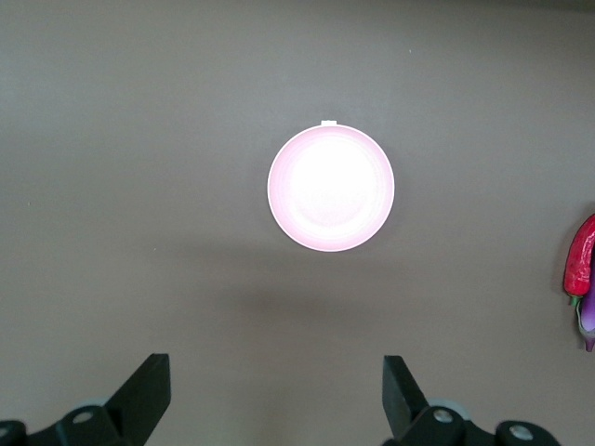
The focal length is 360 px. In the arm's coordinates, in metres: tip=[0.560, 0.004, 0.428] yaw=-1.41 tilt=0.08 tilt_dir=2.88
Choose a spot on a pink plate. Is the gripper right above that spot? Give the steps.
Pink plate: at (332, 188)
Spot straight below the gripper: (302, 223)
Gap right in the picture ≈ 0.048 m
Gap up in the picture ≈ 0.055 m
Picture right, in the arm's axes = (cos(yaw), sin(yaw)) = (cos(-1.41), sin(-1.41)) = (0.160, -0.987)
Picture up, in the arm's axes = (-sin(yaw), cos(yaw)) = (0.987, 0.160)
Move = gap right · picture right + gap up · picture up = 0.048 · (0.160, -0.987) + 0.055 · (0.987, 0.160) = (0.062, -0.039) m
New position = tip + move = (0.560, 0.004) + (0.062, -0.039) = (0.622, -0.035) m
Length of the move = √(0.062² + (-0.039)²) = 0.073 m
Lined up (within 0.02 m)? 0.073 ≥ 0.02, so no
